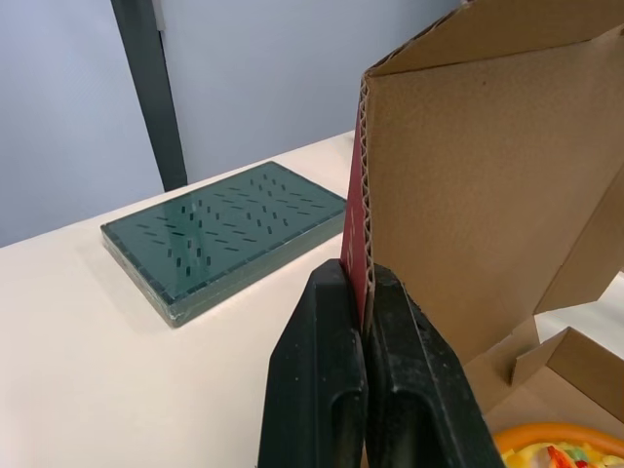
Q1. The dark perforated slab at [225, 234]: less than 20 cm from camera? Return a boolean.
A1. false

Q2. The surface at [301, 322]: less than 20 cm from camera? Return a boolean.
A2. true

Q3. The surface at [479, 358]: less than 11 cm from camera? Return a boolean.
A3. false

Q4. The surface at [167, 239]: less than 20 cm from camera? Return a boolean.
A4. false

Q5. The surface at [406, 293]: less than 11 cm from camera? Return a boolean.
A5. true

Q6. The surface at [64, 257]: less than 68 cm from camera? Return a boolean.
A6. true

